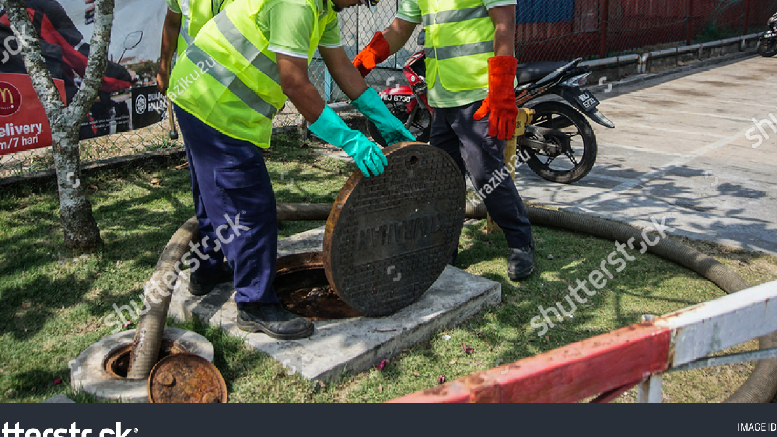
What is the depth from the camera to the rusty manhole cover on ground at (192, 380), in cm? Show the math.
Opposite edges: (147, 380), (224, 380)
Real size across the view: about 29.5 cm
Apparent size = 224 - 147 = 77 px
Focal length: about 700 px
Distance from the camera = focal length * real size / apparent size = 700 * 29.5 / 77 = 268.2 cm
